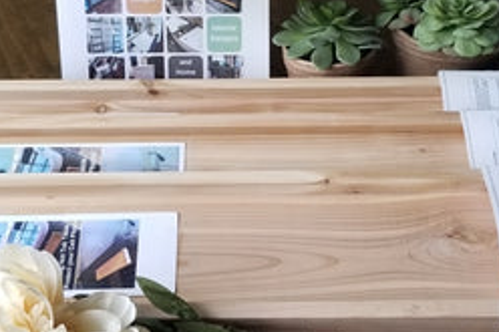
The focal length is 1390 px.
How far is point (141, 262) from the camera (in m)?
1.104
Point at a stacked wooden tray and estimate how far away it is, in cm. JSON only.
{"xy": [238, 200], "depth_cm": 115.5}
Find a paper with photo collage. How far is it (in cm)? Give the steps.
Position in the image: (163, 21)
Edge pixels: (59, 21), (268, 21)
Apparent size = 268 - 59 = 209 px
Real size: about 19.9 cm
Depth = focal length * real size / apparent size = 1390 * 19.9 / 209 = 132.3 cm
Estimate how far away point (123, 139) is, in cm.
123.7
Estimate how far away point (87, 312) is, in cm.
99.0
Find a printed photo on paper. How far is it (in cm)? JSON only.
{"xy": [53, 234], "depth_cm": 112.3}
